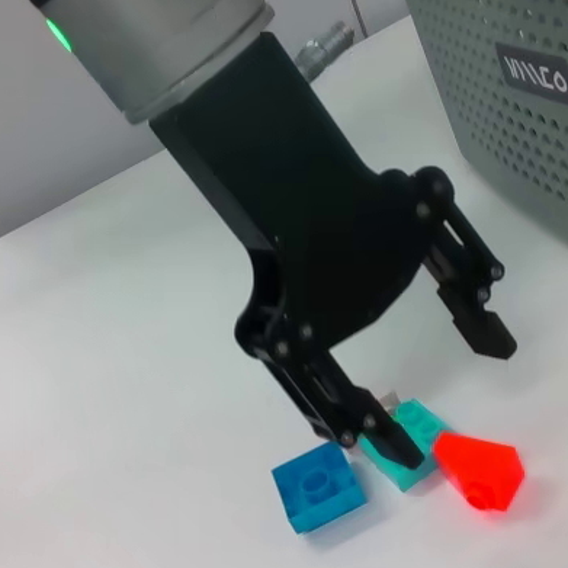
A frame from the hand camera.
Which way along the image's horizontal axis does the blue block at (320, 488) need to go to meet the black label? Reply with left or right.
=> right
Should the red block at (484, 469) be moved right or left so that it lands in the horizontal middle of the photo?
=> left
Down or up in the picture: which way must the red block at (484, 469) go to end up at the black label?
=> up
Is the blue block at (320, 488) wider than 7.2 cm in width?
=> No.
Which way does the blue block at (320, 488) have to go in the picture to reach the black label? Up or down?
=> up
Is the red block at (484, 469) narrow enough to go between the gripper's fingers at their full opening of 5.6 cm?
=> Yes.
